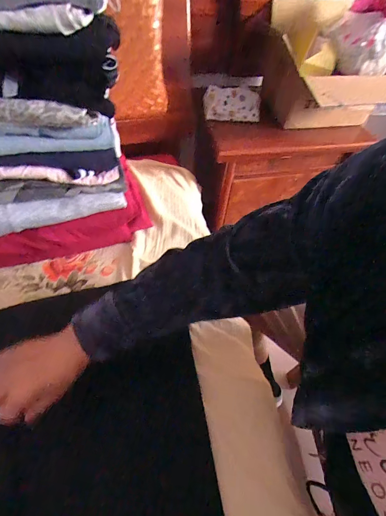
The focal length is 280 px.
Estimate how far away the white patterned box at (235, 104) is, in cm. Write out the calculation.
Endpoints: (202, 103), (260, 105)
Physical size ≈ 12.7 cm
Size in the image = √((260 − 202)² + (105 − 103)²) = 58 px
Distance = focal length × physical size / size in the image = 280 × 12.7 / 58 = 61.3 cm
